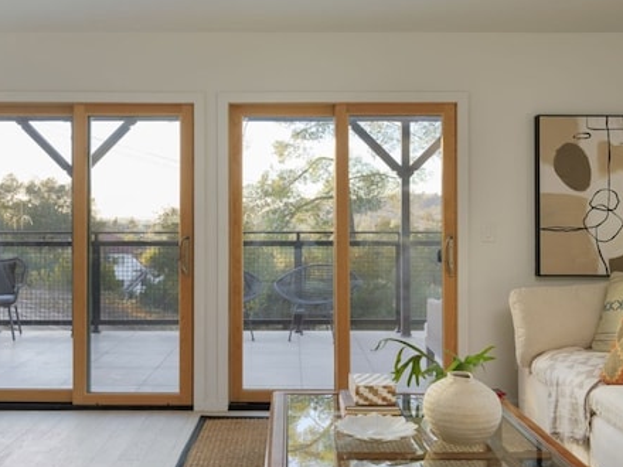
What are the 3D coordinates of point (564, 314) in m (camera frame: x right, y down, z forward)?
(1.38, 0.45, 3.13)

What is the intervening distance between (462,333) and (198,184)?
6.10 ft

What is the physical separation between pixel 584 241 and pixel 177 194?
2.53 metres

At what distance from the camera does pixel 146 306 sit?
3.79m

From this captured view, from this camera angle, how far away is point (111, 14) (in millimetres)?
3451

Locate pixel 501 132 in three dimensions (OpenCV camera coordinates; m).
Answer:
(1.18, -0.63, 3.58)

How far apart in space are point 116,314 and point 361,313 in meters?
1.54

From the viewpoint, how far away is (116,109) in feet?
12.4

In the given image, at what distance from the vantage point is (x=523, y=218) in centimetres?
357

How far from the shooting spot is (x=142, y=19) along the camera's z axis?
11.5ft

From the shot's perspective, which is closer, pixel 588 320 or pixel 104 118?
pixel 588 320

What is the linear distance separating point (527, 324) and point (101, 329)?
2.58 m

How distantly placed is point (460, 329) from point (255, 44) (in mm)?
2161

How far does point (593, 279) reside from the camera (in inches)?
139

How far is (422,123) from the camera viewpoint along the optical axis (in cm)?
367

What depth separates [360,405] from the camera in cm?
225

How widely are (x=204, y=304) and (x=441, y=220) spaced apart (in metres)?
1.56

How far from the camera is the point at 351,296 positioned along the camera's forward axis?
368 centimetres

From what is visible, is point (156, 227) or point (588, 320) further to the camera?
point (156, 227)

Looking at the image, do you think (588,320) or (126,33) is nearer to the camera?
(588,320)

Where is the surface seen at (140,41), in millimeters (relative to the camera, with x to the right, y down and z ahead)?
(-1037, -1173, 3717)
